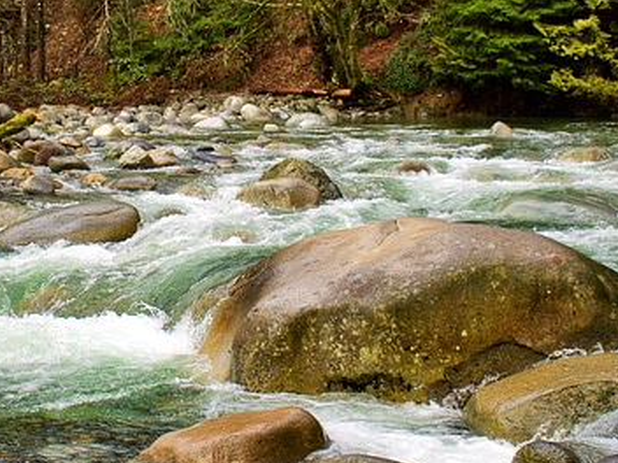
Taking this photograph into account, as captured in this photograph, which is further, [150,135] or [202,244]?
[150,135]

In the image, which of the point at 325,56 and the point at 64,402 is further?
the point at 325,56

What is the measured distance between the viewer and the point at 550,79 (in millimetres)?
19164

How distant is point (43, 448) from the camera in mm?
5551

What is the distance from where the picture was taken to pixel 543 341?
656 centimetres

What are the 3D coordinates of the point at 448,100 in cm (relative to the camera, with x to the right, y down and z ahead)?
(262, -250, 2075)

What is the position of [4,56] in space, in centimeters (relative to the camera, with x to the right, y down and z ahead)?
(-679, -389, 2340)

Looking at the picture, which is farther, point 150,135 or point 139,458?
point 150,135

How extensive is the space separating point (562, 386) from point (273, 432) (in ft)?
5.28

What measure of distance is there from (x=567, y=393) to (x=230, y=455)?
182 centimetres

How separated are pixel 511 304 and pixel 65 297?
3479mm

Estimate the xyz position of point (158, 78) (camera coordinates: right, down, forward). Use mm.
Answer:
(-3300, -3374, 23385)

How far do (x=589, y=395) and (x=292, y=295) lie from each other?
1.89 meters

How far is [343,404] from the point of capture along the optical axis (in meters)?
6.26

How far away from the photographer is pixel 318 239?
7.72 m

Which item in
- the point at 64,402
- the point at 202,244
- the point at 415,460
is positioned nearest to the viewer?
the point at 415,460

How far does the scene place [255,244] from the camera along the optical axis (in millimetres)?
9307

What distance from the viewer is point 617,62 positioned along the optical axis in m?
18.4

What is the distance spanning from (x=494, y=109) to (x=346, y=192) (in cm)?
953

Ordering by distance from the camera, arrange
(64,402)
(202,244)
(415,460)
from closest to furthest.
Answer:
(415,460) → (64,402) → (202,244)

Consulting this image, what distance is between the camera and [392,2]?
20.3 meters

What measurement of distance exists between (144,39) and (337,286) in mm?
18255

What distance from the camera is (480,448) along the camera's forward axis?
18.1 ft
